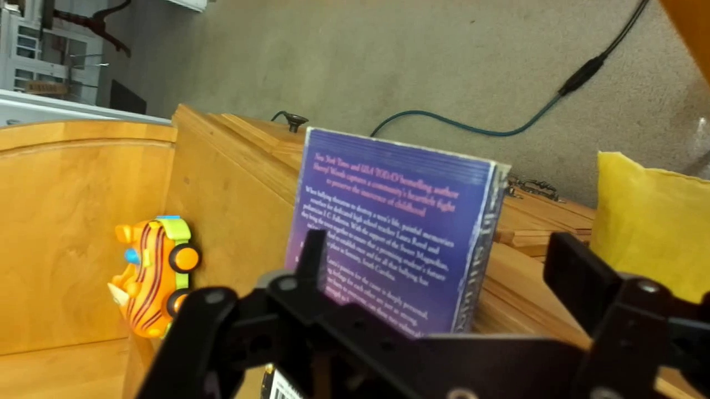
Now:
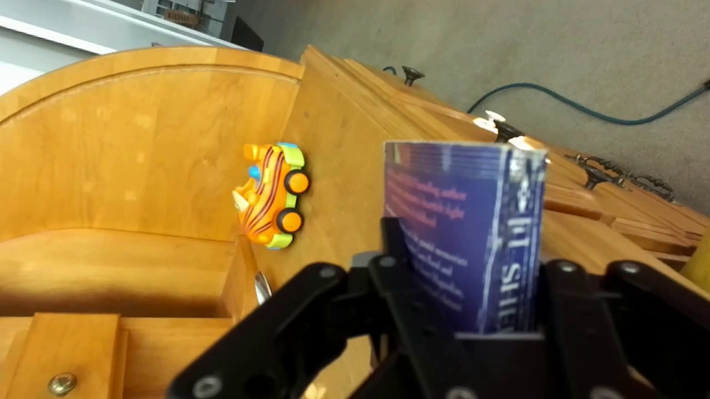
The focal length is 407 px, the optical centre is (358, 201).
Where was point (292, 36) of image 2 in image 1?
[175, 93]
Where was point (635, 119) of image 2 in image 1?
[511, 130]
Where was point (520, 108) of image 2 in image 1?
[412, 135]
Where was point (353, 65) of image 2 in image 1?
[231, 119]
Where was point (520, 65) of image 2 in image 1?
[403, 95]
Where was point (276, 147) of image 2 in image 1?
[154, 223]
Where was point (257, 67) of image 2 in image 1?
[119, 136]
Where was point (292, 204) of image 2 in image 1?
[184, 284]
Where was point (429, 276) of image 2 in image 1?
moved
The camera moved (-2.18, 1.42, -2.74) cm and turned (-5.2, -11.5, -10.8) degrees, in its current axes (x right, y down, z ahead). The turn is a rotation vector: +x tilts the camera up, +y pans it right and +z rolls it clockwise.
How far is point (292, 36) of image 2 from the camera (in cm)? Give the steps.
Match in image 1: (175, 93)
Lens distortion: small
With the camera's turn undone = (175, 93) rotated by (5.2, 11.5, 10.8) degrees = (287, 36)
Disparity in x = 287 − 292 = -5 px, too small to triangulate
Estimated depth ≈ 317.8 cm
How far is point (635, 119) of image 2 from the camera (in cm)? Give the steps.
Match in image 1: (511, 130)
Lens distortion: small
With the camera's turn undone = (511, 130) rotated by (5.2, 11.5, 10.8) degrees = (633, 124)
Disparity in y = 124 − 119 = 5 px, too small to triangulate
Estimated depth ≈ 88.0 cm
